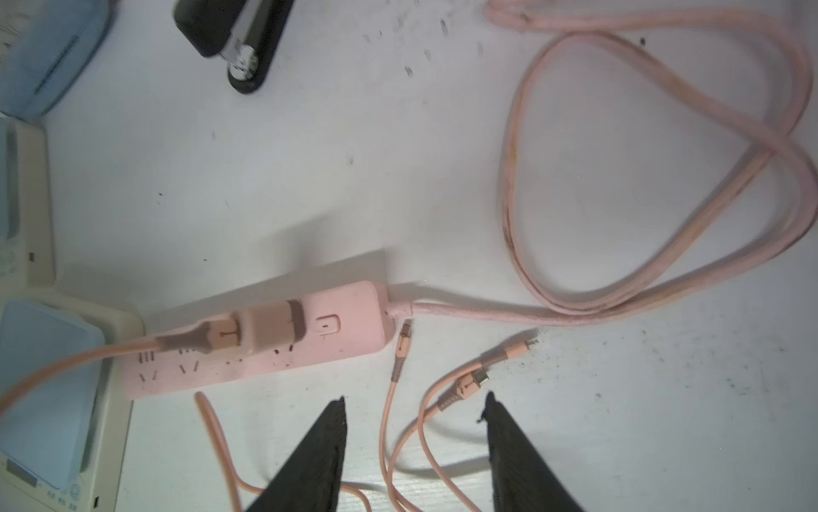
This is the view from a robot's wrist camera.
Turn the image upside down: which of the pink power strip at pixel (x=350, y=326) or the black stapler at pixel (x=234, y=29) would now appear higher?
The pink power strip.

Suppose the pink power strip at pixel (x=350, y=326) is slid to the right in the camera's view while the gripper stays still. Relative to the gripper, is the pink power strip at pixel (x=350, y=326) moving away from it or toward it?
Toward it.

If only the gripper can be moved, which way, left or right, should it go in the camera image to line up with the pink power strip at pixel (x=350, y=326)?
Left.

